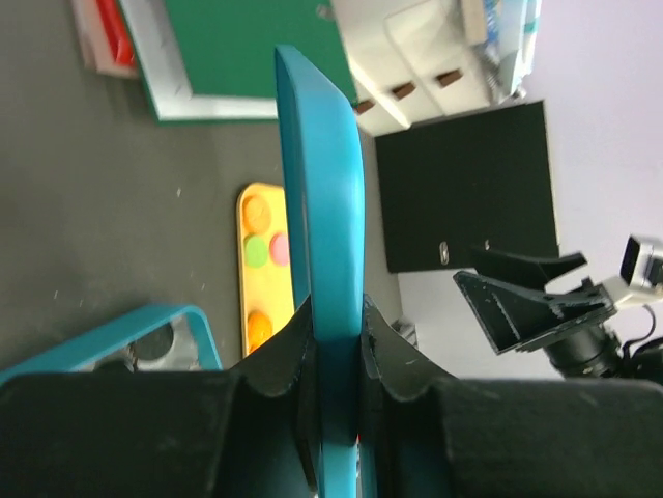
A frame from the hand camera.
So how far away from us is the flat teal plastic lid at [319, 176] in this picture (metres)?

About 0.081 metres

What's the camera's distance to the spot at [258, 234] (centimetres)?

About 52.2 centimetres

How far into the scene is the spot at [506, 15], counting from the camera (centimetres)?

About 49.6 centimetres

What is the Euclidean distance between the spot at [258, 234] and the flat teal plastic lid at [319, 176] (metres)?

About 0.452 metres

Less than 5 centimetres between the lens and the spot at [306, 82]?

No

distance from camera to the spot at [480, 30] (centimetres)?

About 48.0 centimetres

